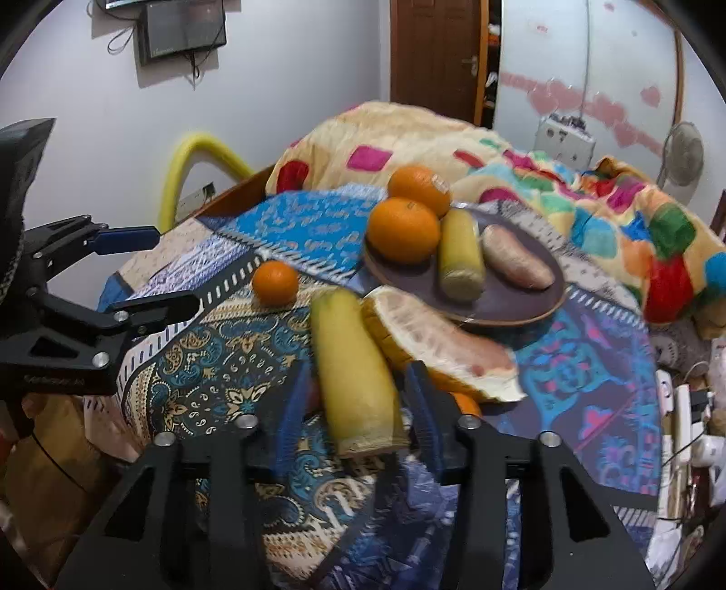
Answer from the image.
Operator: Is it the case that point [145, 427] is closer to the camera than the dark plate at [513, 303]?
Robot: yes
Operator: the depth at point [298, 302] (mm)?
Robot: 219 mm
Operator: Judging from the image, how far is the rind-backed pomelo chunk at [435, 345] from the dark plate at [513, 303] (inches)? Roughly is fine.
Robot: 4 in
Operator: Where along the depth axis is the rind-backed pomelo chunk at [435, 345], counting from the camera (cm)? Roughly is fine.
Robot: 15 cm
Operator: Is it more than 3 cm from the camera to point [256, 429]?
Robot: yes
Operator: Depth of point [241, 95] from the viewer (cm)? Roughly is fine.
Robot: 104 cm
